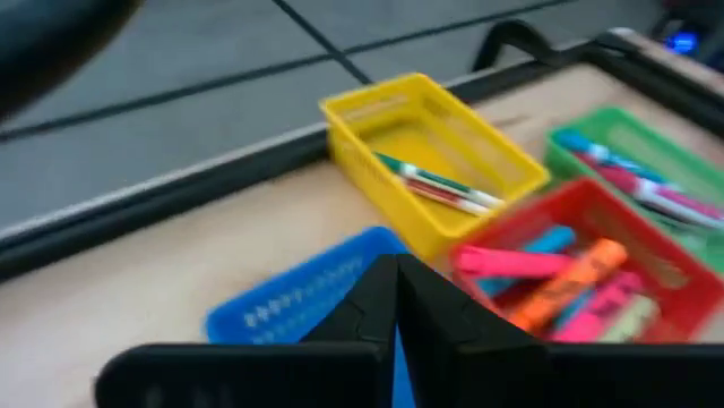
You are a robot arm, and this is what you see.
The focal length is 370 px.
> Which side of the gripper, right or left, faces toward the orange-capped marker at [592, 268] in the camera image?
right
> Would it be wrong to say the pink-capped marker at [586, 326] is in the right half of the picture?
no
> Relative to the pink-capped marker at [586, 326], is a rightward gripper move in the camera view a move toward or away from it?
toward
